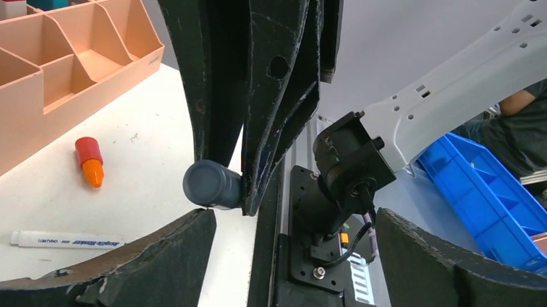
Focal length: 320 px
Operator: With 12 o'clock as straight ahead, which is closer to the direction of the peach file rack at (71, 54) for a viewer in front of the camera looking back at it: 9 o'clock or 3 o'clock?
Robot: 3 o'clock
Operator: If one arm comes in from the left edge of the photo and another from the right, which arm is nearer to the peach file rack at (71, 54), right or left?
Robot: left
